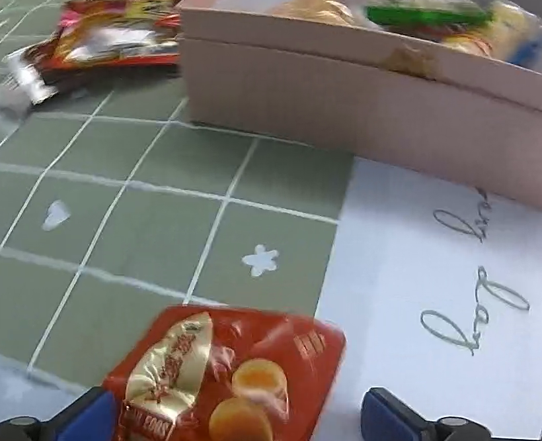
What's the depth of the surface at (513,352) in this frame in cm? Digits only. 16.8
What is the direct line distance between the red snack packet near (224,419) and the surface at (21,295) in cm? Digits only. 12.3
Camera-to-red snack packet near (224,419) range in cm? Digits only. 11.8
Estimate the camera's range to the surface at (219,224). (Unit: cm) Digits only. 21.0
Distance of the surface at (294,297) relative to the surface at (53,213) in cm? Digits only. 12.3
What is the distance between the camera and the surface at (524,326) in cm? Digits only. 17.4
Distance of the surface at (21,295) from the lens in cm? Digits only. 19.2
What is the depth value of the surface at (294,297) in cm? Digits only. 18.7
